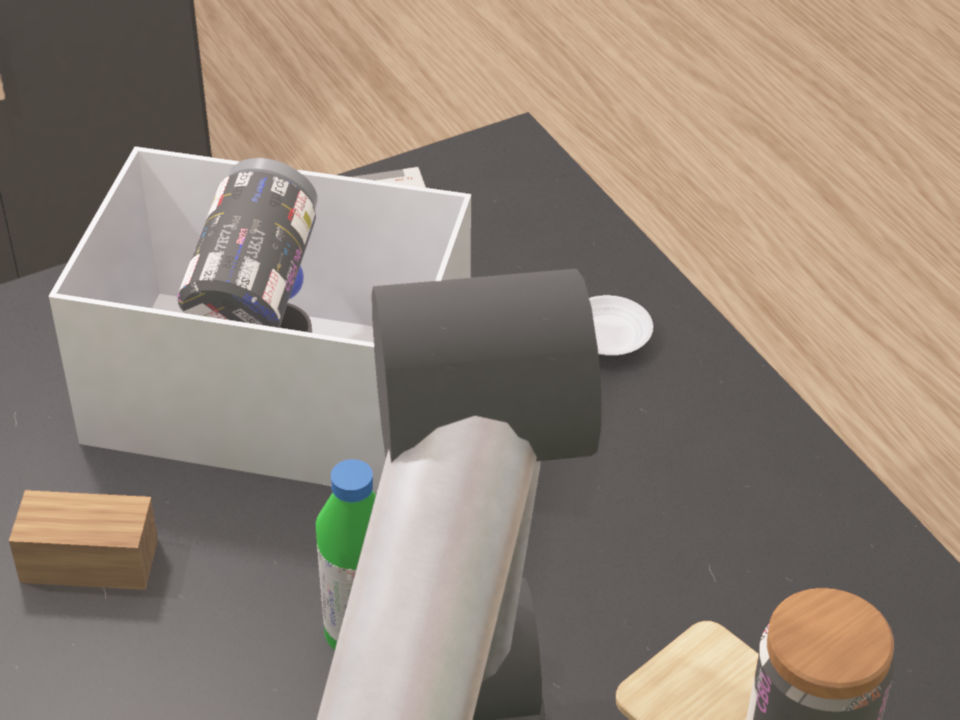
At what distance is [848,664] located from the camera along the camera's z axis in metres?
1.04

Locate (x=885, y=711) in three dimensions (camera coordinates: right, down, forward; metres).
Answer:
(0.306, 0.265, 1.399)

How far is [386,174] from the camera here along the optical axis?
5.964 feet

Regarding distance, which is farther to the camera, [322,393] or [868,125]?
[868,125]

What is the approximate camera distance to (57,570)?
1469 mm

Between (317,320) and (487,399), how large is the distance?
0.80 metres

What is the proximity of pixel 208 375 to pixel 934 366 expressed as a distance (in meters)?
1.65

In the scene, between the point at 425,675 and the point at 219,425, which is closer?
the point at 425,675

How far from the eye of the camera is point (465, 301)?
0.93 m

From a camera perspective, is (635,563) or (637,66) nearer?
(635,563)

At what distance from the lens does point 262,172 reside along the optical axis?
1526 millimetres

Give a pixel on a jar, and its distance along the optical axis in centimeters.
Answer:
(251, 245), 148.1 centimeters

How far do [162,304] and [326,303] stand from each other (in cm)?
15.7

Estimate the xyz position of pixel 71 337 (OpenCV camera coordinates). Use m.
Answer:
(-0.331, -0.018, 1.504)

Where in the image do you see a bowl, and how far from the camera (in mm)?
[619,325], 1702 mm

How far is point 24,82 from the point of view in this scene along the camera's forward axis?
2.70 meters

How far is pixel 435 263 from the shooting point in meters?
1.63

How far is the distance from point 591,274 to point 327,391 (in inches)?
14.69

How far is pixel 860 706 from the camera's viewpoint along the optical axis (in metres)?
1.05
